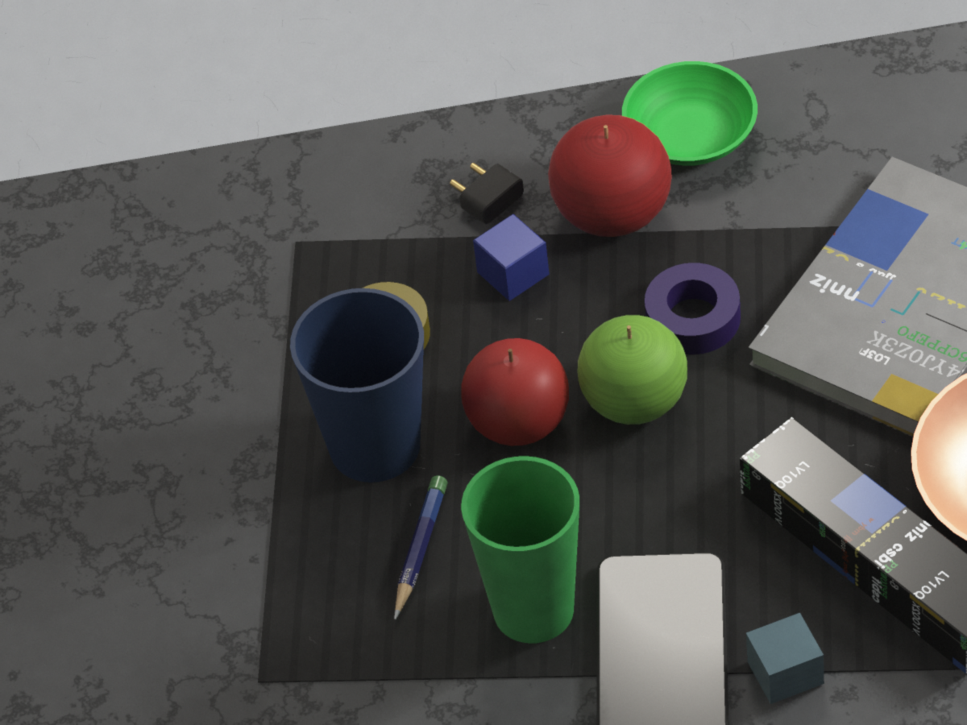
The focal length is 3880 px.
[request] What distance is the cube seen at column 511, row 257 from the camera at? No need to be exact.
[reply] 2.5 m.
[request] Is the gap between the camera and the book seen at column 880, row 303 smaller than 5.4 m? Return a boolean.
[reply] True
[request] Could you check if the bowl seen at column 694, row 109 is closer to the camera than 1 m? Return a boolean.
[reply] False
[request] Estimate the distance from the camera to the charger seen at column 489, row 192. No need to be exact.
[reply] 2.5 m.
